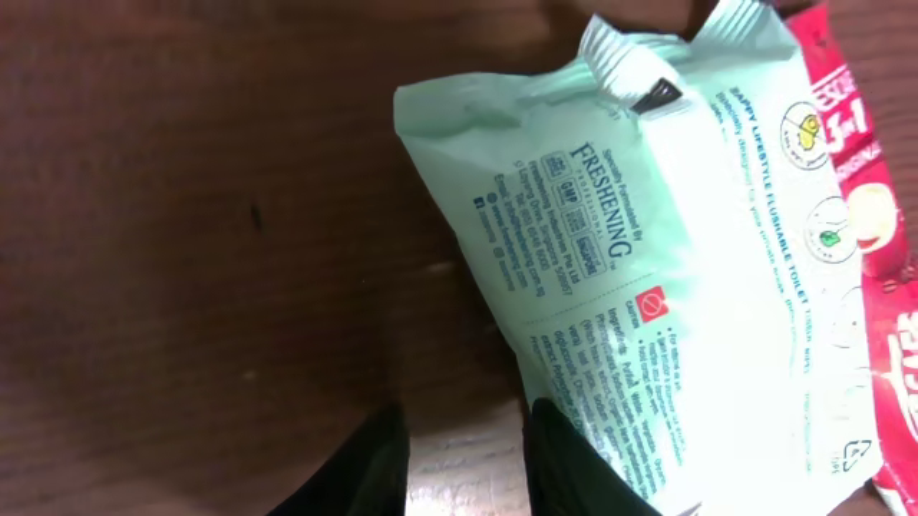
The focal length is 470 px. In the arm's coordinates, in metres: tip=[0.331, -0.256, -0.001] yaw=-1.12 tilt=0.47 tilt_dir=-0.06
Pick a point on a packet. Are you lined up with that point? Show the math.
Packet: pixel (628, 174)
Where the gripper would land: (448, 407)
Offset right in the picture ≈ 0.028 m
Offset up in the picture ≈ 0.050 m
Picture right, in the arm's axes = (cos(yaw), sin(yaw)) = (cos(-1.12), sin(-1.12)) = (0.436, -0.900)
Picture up, in the arm's axes = (-sin(yaw), cos(yaw)) = (0.900, 0.436)
Move = offset right × picture right + offset up × picture up = 0.028 × (0.436, -0.900) + 0.050 × (0.900, 0.436) = (0.057, -0.003) m
Target = tip + move = (0.331, -0.256) + (0.057, -0.003) = (0.388, -0.259) m
Length of the move = √(0.057² + (-0.003)²) = 0.057 m
Lined up (within 0.02 m)? 0.057 ≥ 0.02, so no
